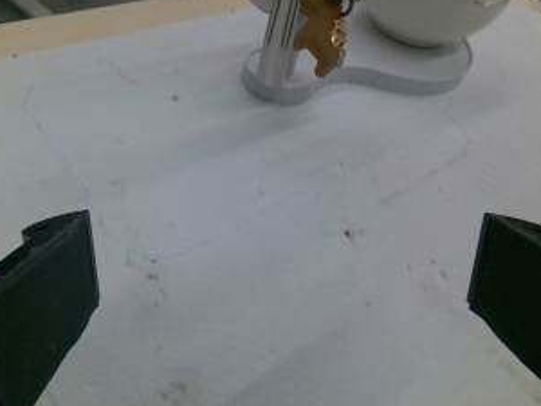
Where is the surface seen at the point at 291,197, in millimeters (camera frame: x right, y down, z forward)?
(12, -3, 243)

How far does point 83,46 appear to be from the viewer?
0.978ft

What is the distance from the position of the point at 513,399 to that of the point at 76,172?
0.840ft

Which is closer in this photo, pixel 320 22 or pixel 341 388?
pixel 341 388

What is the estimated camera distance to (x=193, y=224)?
0.216 m

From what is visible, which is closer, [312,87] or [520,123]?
[312,87]

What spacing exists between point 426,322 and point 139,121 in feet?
0.692

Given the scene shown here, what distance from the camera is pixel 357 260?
0.224 metres

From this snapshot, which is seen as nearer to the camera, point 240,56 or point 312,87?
point 312,87

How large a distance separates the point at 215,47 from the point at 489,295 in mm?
299

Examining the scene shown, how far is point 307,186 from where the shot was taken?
25.1 cm

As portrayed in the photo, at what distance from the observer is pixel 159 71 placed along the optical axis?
0.971 feet

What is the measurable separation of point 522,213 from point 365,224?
12.0cm

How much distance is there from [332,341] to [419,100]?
9.29 inches

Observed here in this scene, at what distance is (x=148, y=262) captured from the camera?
7.71 inches

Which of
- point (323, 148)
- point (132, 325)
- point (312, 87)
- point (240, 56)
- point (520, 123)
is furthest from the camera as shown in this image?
point (520, 123)

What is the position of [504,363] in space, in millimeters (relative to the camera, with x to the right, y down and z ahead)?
(117, 81, 204)

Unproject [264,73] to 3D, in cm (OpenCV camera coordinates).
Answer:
(-0.5, -9.2, 27.8)

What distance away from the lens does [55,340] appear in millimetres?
71

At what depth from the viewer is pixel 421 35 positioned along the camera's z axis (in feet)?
1.136

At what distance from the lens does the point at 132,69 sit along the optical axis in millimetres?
291

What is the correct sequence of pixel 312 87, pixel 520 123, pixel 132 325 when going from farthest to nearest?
pixel 520 123
pixel 312 87
pixel 132 325

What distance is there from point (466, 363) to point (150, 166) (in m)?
0.201
